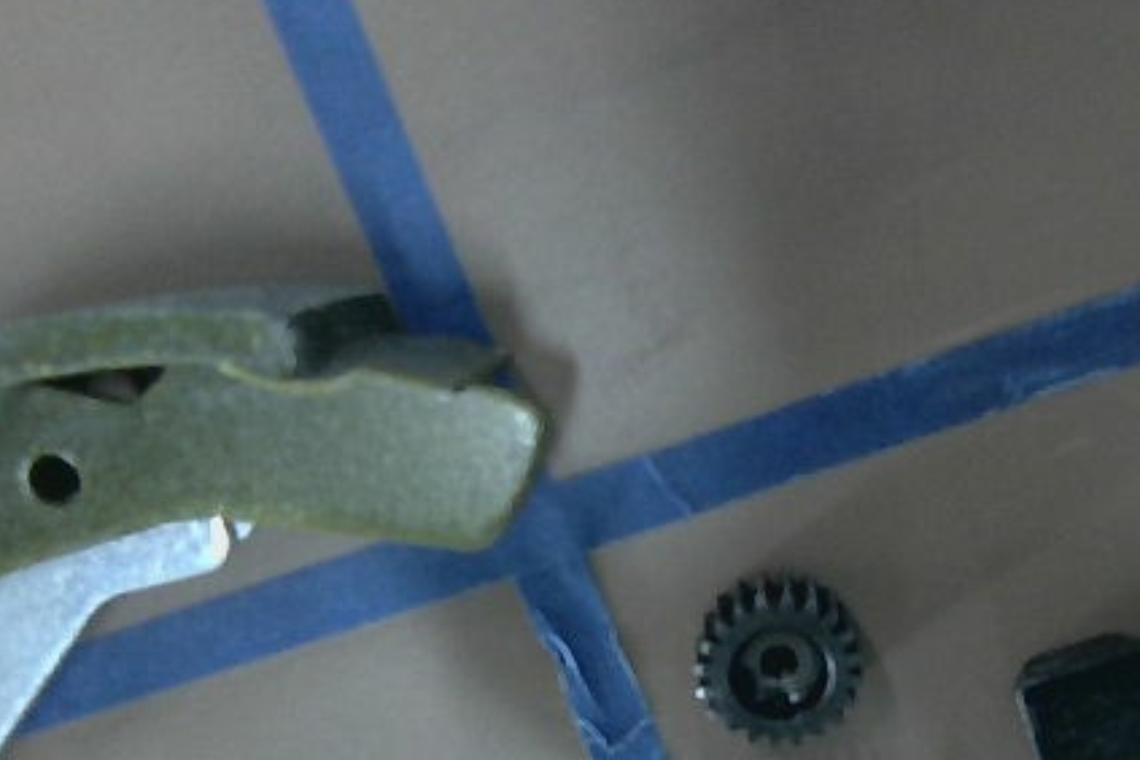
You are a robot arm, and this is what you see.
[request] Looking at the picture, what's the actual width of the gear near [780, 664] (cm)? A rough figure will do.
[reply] For the gear near [780, 664], the width is 2cm.
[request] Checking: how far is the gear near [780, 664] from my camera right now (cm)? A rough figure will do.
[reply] The estimated depth of the gear near [780, 664] from the camera is 17cm.
